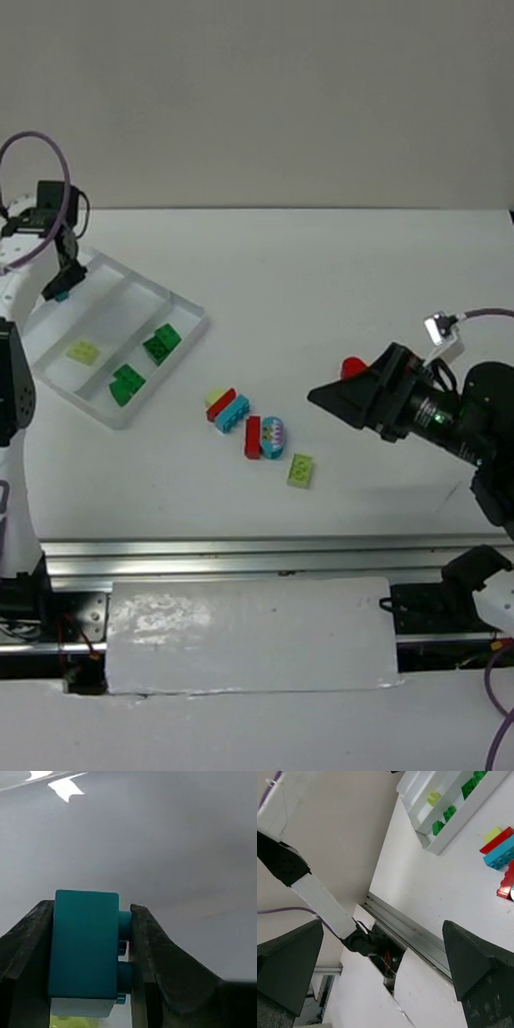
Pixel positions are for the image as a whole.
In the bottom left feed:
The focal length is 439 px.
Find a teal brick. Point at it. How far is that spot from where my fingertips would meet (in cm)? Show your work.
Where the fingertips would meet: at (92, 913), depth ≈ 14.9 cm
Teal brick: at (85, 954), depth ≈ 12.1 cm
Ahead = object depth - fingertip depth = 12.1 - 14.9 = -2.8 cm
Right of the fingertips ≈ -0.1 cm
Down from the fingertips ≈ 0.8 cm
Straight-line distance = sqrt(ahead^2 + right^2 + down^2) = sqrt((-2.8)^2 + (-0.1)^2 + 0.8^2) = 2.9 cm
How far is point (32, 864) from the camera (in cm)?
22.8
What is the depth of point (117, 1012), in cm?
24.4
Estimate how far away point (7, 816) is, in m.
0.22
